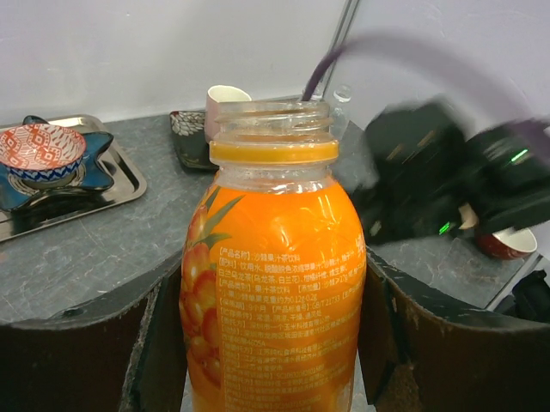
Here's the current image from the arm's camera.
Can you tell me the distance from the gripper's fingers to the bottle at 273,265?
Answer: 61 millimetres
